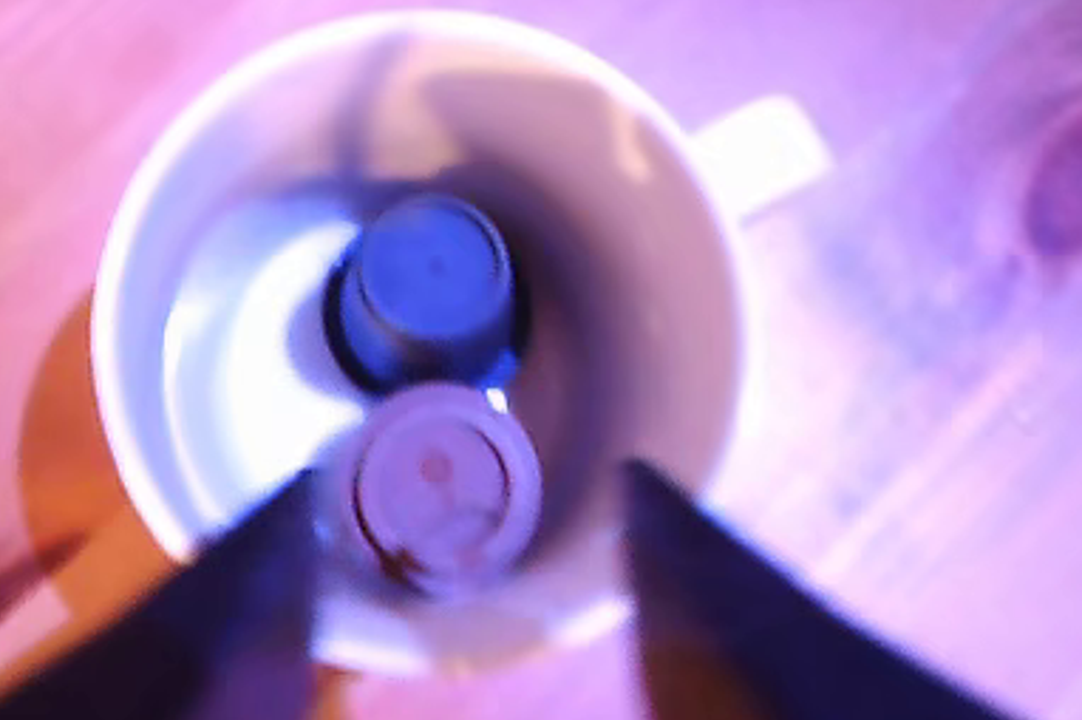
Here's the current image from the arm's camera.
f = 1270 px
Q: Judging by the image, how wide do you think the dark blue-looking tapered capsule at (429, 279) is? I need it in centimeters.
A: 2.9cm.
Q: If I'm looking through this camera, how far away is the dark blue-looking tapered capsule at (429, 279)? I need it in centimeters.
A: 19.4cm.
